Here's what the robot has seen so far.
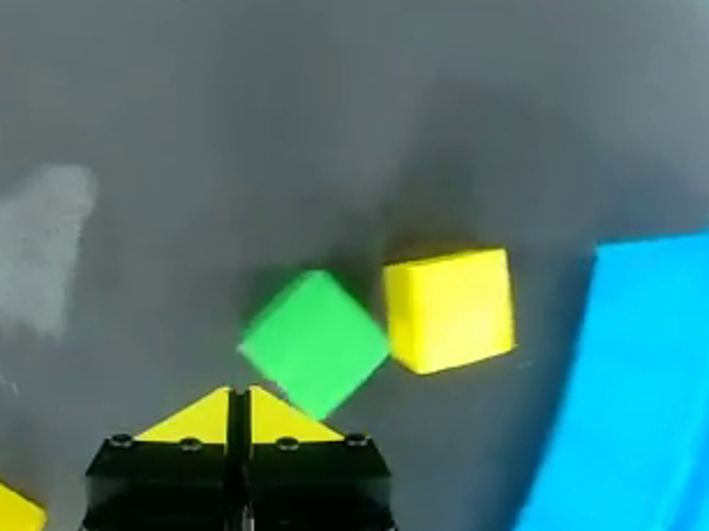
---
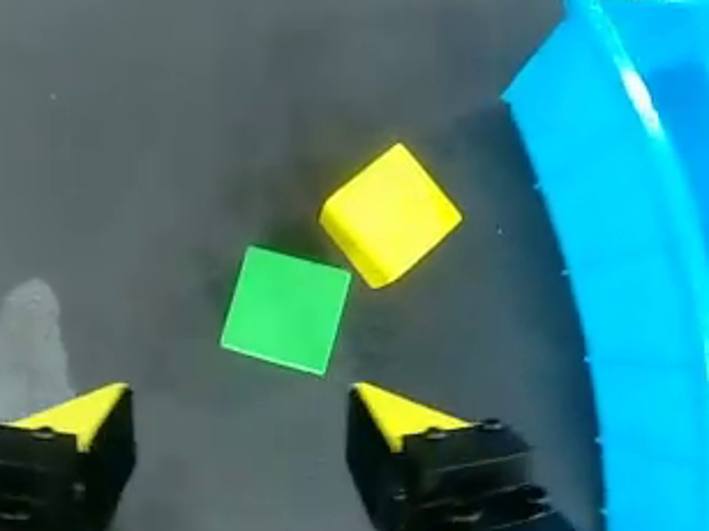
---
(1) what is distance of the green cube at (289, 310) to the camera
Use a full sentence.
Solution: From the lens, the green cube at (289, 310) is about 12.8 cm away.
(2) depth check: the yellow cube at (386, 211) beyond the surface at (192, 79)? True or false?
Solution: False
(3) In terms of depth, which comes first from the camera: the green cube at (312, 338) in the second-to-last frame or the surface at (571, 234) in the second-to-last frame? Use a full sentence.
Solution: Comparing how far the green cube at (312, 338) in the second-to-last frame and the surface at (571, 234) in the second-to-last frame are from the camera, the nearer is the green cube at (312, 338) in the second-to-last frame.
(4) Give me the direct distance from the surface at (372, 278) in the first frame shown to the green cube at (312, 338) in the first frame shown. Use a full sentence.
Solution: Measured point to point, the surface at (372, 278) in the first frame shown and the green cube at (312, 338) in the first frame shown are 3.9 cm apart.
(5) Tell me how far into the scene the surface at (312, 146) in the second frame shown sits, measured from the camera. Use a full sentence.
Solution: The surface at (312, 146) in the second frame shown sits 16.6 cm from the camera.
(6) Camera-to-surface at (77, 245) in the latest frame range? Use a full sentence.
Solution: Looking through the camera, the surface at (77, 245) in the latest frame is about 14.9 cm away.
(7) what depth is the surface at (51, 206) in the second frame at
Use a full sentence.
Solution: As far as I can tell, the surface at (51, 206) in the second frame is 14.9 cm from the camera.
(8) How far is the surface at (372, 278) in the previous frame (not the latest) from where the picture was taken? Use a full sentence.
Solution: Looking through the camera, the surface at (372, 278) in the previous frame (not the latest) is about 15.6 cm away.
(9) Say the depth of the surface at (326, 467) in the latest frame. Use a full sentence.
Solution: The image puts the surface at (326, 467) in the latest frame at a depth of 15.3 cm.
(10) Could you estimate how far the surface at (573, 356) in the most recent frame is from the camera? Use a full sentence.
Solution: In camera coordinates, the surface at (573, 356) in the most recent frame has a depth of 17.0 cm.
